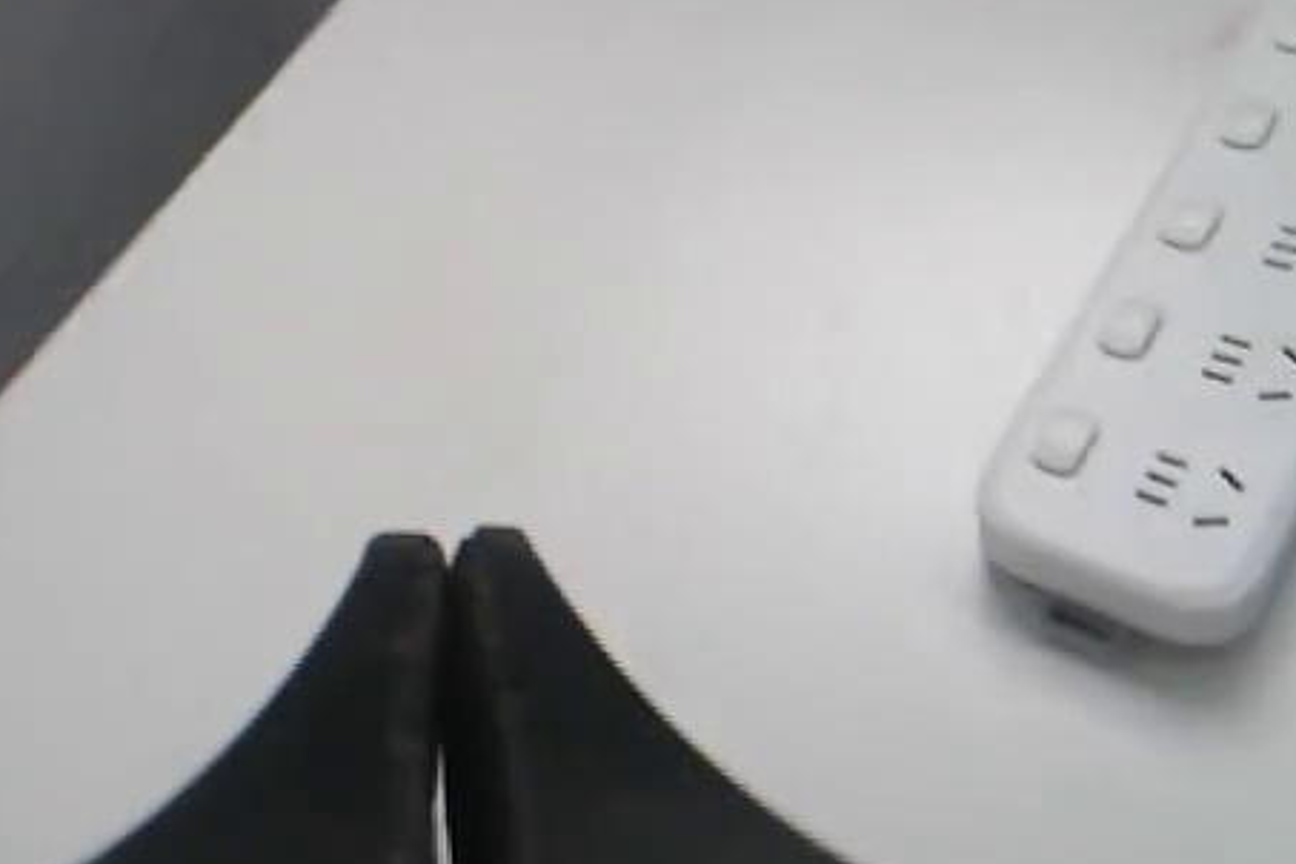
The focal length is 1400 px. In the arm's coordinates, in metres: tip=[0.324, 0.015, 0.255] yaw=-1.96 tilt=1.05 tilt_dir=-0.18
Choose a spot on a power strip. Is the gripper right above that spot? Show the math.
Power strip: at (1203, 350)
Where the gripper would land: below the picture
Gap right in the picture ≈ 0.129 m
Gap up in the picture ≈ 0.188 m
Picture right, in the arm's axes = (cos(yaw), sin(yaw)) = (cos(-1.96), sin(-1.96)) = (-0.379, -0.925)
Picture up, in the arm's axes = (-sin(yaw), cos(yaw)) = (0.925, -0.379)
Move = gap right × picture right + gap up × picture up = 0.129 × (-0.379, -0.925) + 0.188 × (0.925, -0.379) = (0.125, -0.191) m
Target = tip + move = (0.324, 0.015) + (0.125, -0.191) = (0.449, -0.176) m
Length of the move = √(0.125² + (-0.191)²) = 0.228 m
Lined up (within 0.02 m)? 0.228 ≥ 0.02, so no
